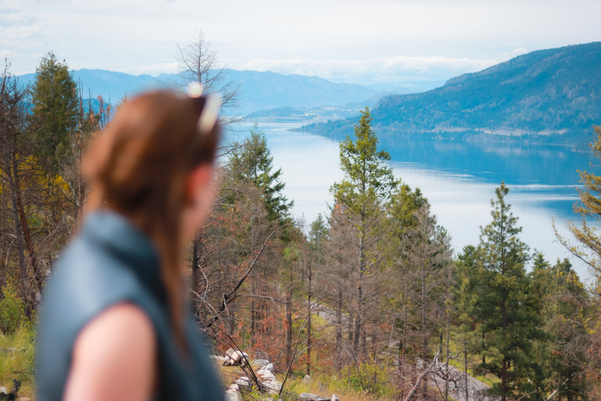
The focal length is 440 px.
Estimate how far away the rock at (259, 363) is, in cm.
934.4
